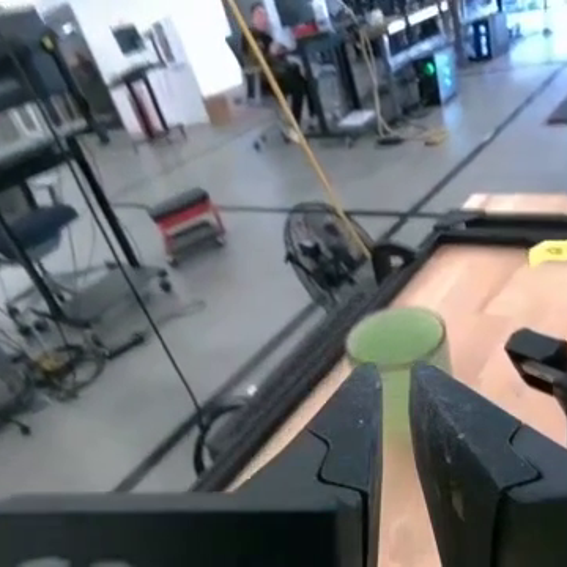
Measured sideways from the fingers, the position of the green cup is 3.5 centimeters right.
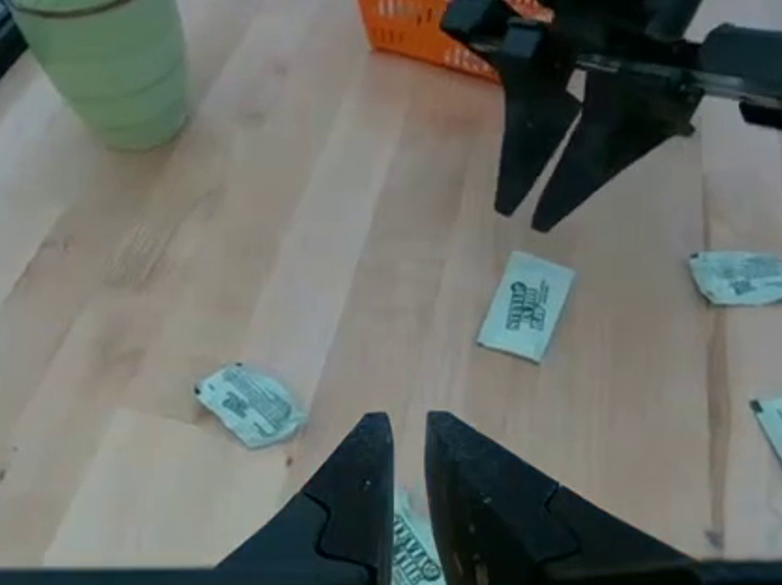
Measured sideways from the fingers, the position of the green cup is 13.7 centimeters left.
